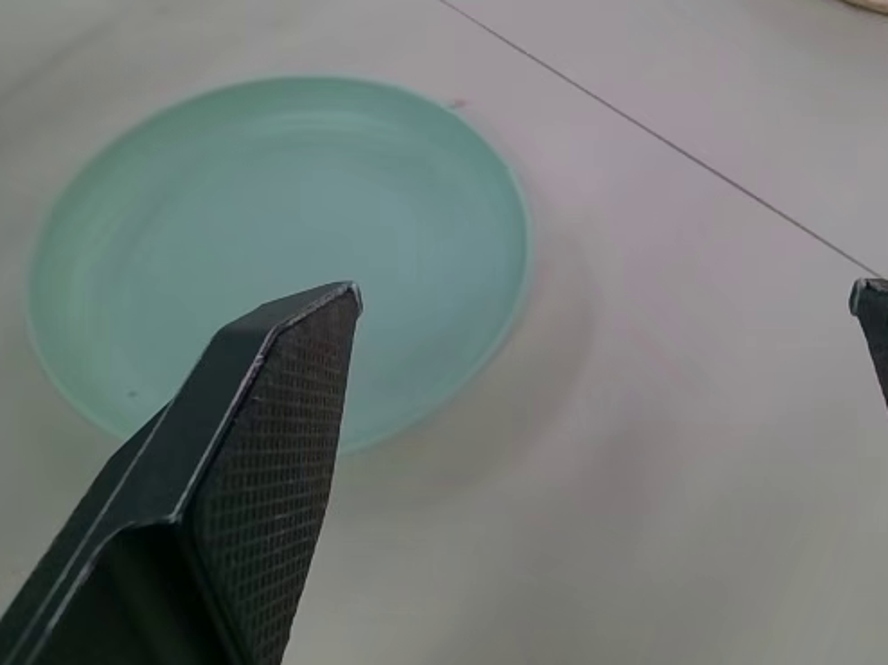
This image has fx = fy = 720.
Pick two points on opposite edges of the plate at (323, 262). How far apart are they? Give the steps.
Physical span ≈ 19.8 cm
Edge pixels: (38, 246), (526, 274)
Span in pixels = √((526 − 38)² + (274 − 246)²) = 489 px
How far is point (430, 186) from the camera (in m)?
0.333
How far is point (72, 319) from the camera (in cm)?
27.5
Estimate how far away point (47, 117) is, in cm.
35.0
